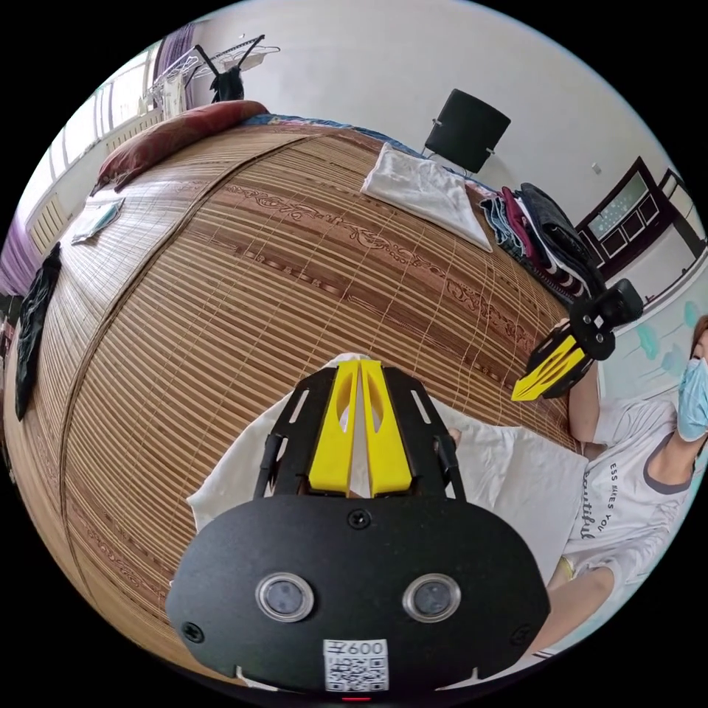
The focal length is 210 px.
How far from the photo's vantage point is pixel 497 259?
1.403ft

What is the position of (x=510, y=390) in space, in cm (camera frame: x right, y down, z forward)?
(31.3, 6.3, 35.2)

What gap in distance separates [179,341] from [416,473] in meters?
0.337

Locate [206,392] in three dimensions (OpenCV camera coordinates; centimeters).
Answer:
(-20.0, 4.4, 23.4)

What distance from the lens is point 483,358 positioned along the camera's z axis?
344 millimetres

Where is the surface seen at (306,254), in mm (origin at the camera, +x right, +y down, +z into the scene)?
(-81, -171, 310)

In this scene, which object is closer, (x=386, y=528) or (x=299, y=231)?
(x=386, y=528)

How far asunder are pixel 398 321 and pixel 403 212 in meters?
0.262

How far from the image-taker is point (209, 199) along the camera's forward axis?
0.286 meters

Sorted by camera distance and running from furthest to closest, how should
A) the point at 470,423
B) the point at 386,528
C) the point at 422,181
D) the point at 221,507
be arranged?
the point at 422,181, the point at 470,423, the point at 221,507, the point at 386,528

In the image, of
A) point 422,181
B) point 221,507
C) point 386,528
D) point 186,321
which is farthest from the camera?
point 422,181

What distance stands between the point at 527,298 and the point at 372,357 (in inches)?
17.17

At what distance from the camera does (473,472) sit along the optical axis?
0.287m

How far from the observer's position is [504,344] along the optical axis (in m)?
0.352

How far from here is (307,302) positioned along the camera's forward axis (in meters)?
0.305

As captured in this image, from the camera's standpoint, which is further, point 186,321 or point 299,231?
point 299,231

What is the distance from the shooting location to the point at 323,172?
1.199 ft

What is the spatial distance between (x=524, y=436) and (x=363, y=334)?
38.9cm

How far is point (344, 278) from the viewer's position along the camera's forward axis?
1.041ft

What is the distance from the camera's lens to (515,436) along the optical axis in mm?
321

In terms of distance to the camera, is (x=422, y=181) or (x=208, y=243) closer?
(x=208, y=243)

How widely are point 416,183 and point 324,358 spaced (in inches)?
21.93

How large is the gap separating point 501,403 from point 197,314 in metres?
0.550
